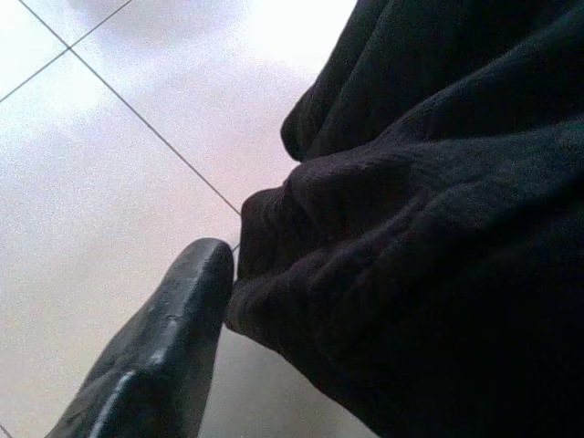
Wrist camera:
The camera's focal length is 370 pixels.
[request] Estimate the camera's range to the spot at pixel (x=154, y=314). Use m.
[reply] 0.069 metres
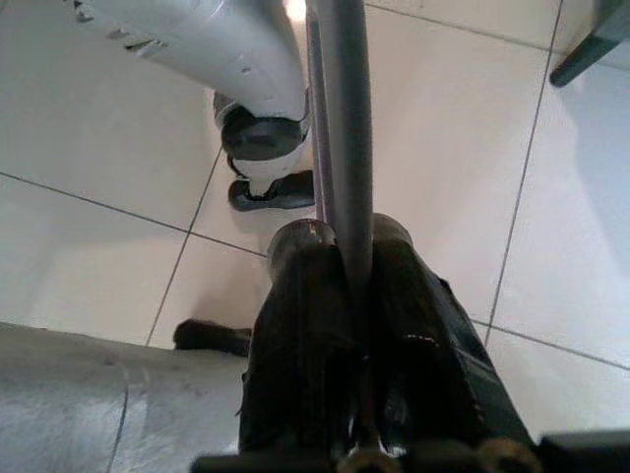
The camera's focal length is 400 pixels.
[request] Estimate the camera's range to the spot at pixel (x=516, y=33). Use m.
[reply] 0.745 metres
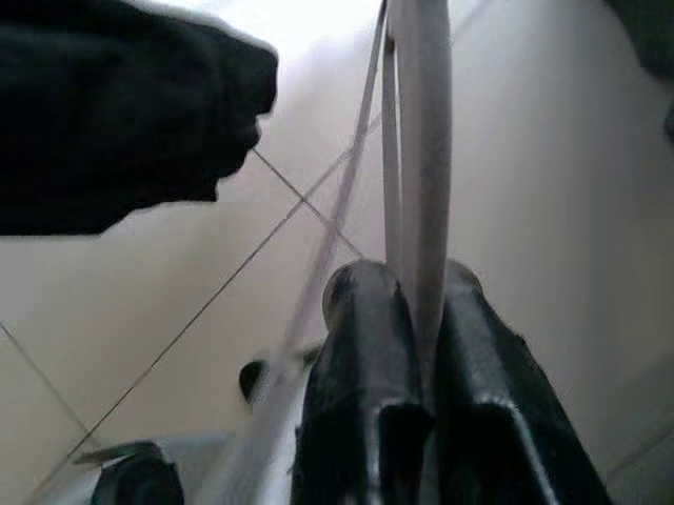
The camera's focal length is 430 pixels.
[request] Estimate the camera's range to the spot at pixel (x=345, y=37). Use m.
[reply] 0.632 metres
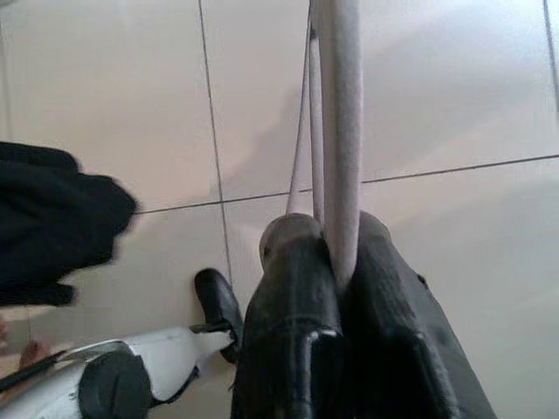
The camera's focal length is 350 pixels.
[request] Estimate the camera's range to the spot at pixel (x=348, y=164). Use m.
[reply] 0.061 metres
